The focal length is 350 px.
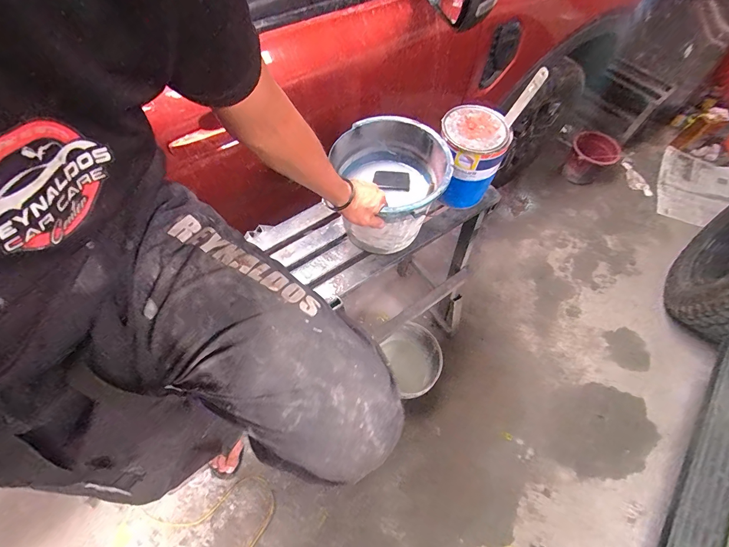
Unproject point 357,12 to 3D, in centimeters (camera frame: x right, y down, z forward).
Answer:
(-1.8, -65.6, 87.6)

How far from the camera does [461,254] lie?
1.279m

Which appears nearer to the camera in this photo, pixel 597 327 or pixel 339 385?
pixel 339 385

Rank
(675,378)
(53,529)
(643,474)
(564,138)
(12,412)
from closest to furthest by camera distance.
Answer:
1. (12,412)
2. (53,529)
3. (643,474)
4. (675,378)
5. (564,138)

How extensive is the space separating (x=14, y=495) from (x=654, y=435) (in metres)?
2.727

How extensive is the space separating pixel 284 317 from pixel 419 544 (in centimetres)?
157.2

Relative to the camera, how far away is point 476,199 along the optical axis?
94.5 cm

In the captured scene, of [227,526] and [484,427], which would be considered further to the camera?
[484,427]

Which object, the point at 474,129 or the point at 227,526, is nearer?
the point at 474,129

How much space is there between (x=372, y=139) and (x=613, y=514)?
71.34 inches

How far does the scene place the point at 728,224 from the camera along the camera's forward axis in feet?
5.625

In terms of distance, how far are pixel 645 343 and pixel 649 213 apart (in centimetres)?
86.8

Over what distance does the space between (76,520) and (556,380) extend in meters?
2.181

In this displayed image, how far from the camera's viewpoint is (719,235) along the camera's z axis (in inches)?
68.31

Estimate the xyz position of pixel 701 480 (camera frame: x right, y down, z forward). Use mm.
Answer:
(1116, 687, 1158)

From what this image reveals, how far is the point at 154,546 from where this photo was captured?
1384mm

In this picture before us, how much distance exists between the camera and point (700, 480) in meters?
1.160

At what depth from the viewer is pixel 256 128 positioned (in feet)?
1.321

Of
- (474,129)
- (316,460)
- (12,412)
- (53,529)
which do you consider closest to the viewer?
(316,460)

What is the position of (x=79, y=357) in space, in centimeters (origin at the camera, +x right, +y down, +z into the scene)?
(-25.9, 7.6, 31.8)

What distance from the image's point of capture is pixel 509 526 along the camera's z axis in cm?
146.5

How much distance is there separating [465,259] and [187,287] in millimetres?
1114

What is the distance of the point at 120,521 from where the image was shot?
1.412 metres
